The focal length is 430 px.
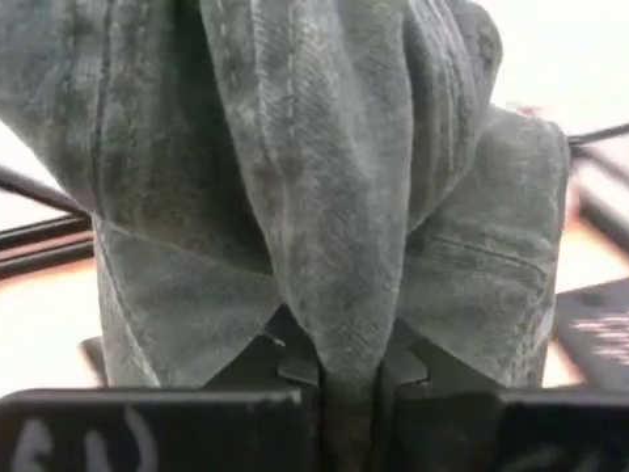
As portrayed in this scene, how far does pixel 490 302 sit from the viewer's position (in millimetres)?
114

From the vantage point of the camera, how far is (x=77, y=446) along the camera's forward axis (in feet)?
0.116

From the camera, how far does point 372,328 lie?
74 millimetres

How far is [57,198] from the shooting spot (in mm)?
460

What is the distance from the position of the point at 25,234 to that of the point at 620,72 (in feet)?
2.145

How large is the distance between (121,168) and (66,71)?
2.3cm

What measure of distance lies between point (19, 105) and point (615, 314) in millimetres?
277

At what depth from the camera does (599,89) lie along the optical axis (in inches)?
13.82

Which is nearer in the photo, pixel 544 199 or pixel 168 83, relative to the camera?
pixel 168 83

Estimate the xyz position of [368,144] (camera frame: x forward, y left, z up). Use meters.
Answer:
(0.078, -0.010, 0.017)

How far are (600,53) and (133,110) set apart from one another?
0.371 m

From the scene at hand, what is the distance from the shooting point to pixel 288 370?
2.52 inches

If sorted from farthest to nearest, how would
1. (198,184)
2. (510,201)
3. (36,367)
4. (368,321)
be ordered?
(36,367) > (510,201) > (198,184) > (368,321)

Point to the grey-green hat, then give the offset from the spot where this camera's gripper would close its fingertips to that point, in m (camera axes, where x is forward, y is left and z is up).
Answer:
[350,308], offset (-0.036, -0.003, 0.006)

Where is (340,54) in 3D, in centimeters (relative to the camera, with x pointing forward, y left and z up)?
(7.7, -0.4, 3.3)

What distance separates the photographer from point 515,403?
3.6cm

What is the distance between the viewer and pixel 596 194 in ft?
1.688

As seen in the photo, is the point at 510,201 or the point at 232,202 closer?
the point at 232,202
